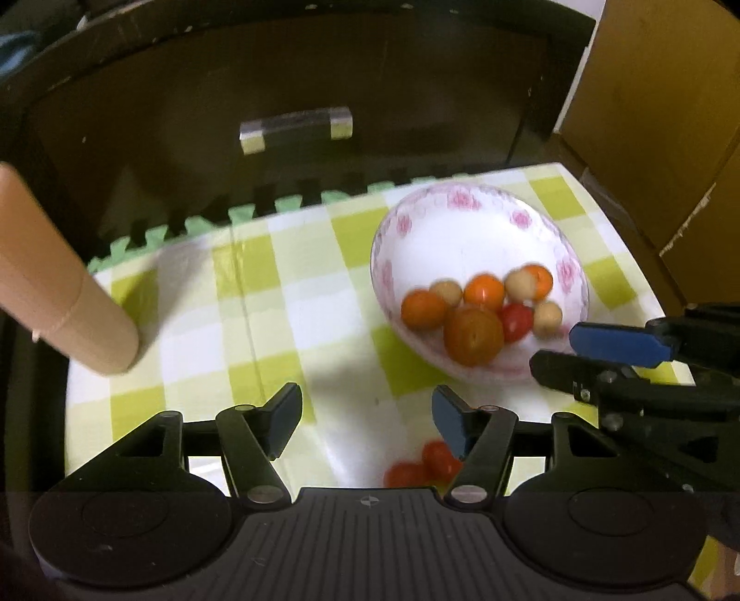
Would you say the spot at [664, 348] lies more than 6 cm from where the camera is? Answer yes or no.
Yes

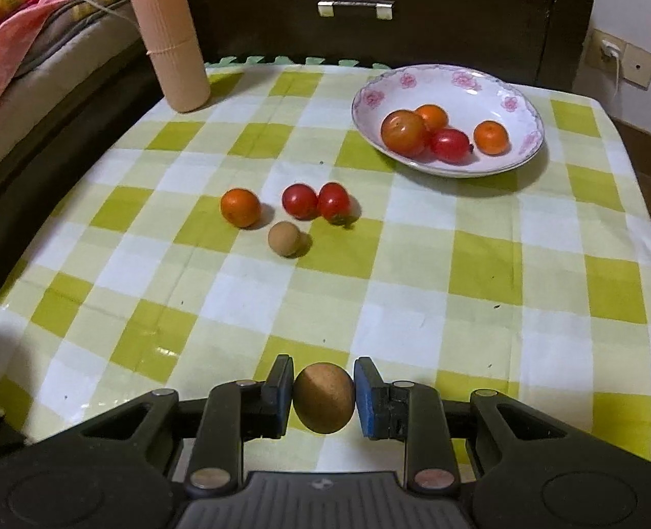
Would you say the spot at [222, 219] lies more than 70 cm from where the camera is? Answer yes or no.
No

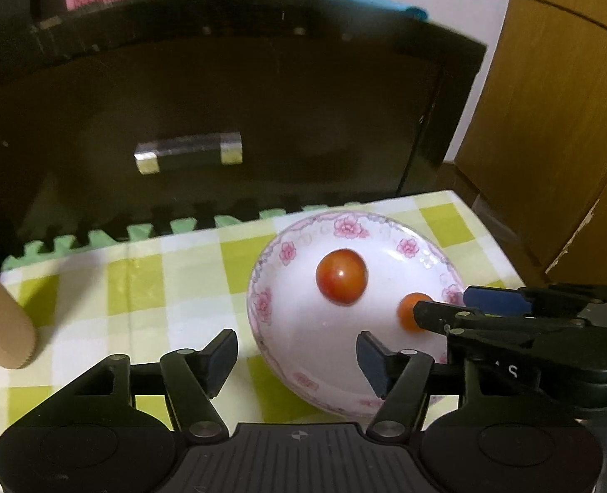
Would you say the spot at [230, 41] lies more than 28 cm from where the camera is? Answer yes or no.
No

